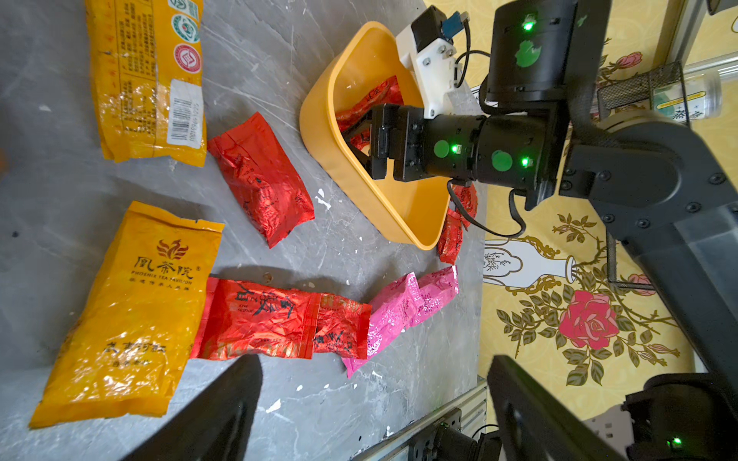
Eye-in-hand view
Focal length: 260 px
the red sachet located at [262, 178] grip opening (m): 0.052
camera-to-red sachet located at [262, 178] distance (m): 0.206
